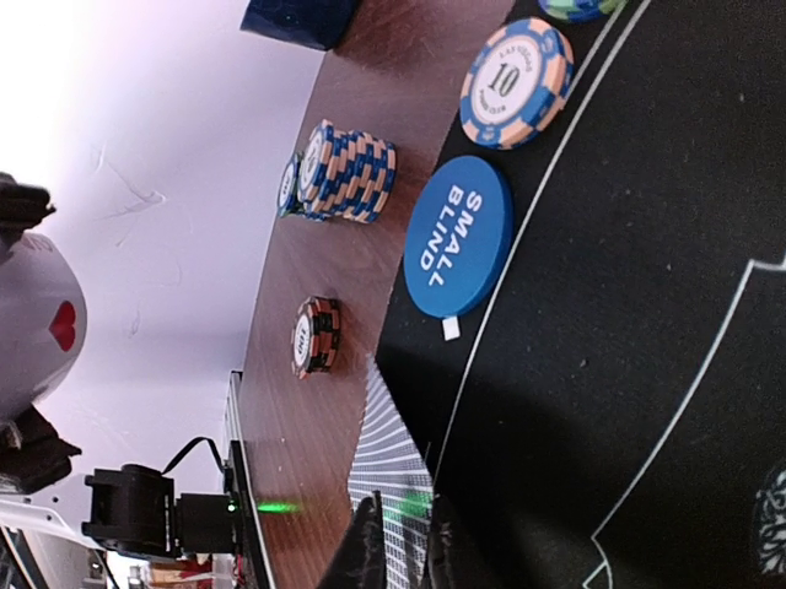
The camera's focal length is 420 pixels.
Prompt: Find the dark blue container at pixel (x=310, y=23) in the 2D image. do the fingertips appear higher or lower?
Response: lower

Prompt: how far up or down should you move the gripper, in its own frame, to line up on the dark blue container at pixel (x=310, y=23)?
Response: 17.1 cm up

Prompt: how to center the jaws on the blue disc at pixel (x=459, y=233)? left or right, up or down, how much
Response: 1.5 cm to the right, 5.5 cm up

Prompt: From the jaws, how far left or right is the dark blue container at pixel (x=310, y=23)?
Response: 7.5 cm to the left

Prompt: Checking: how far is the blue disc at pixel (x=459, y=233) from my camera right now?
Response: 11.6 cm

